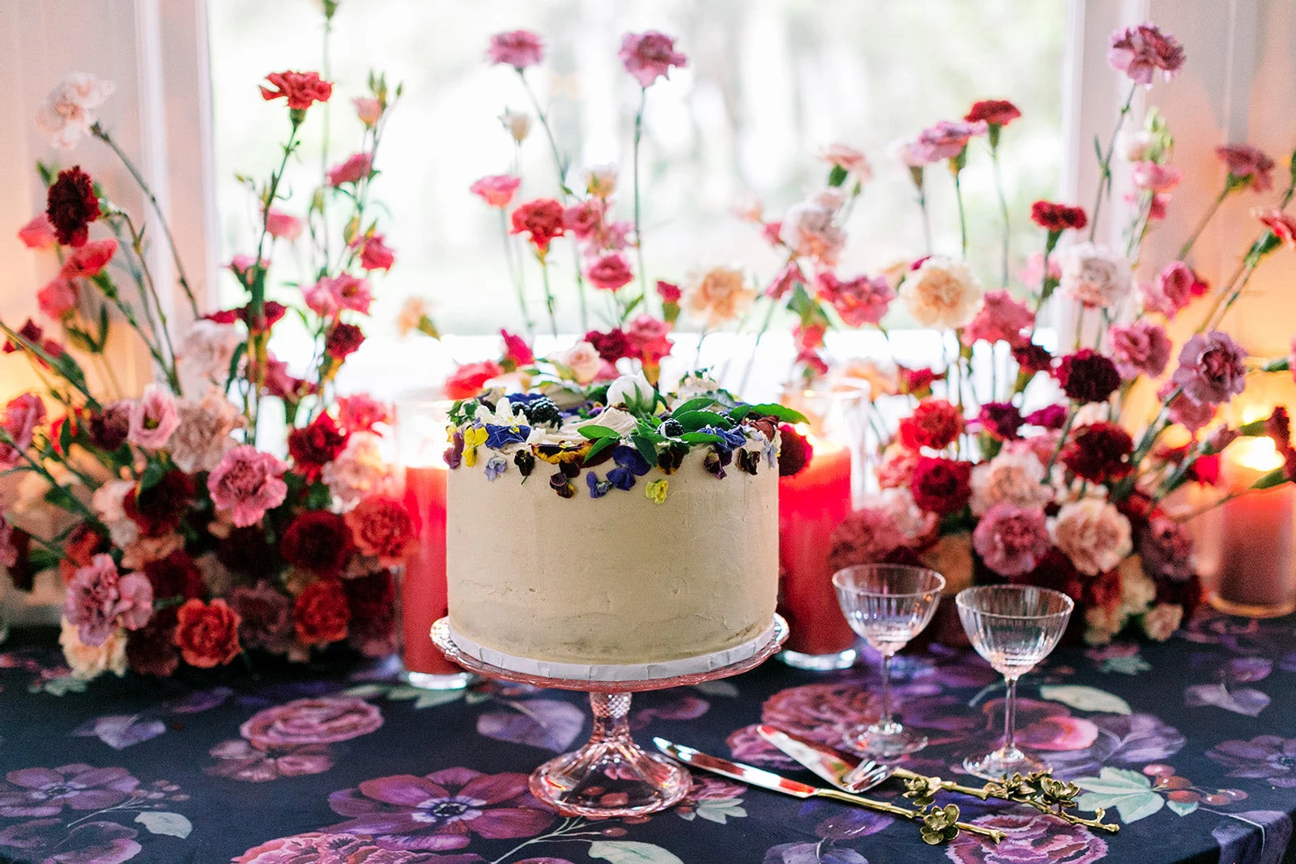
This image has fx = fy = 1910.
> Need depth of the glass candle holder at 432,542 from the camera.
about 1.51 metres
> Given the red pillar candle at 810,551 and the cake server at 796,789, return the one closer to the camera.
the cake server
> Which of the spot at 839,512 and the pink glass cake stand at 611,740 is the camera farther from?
the spot at 839,512
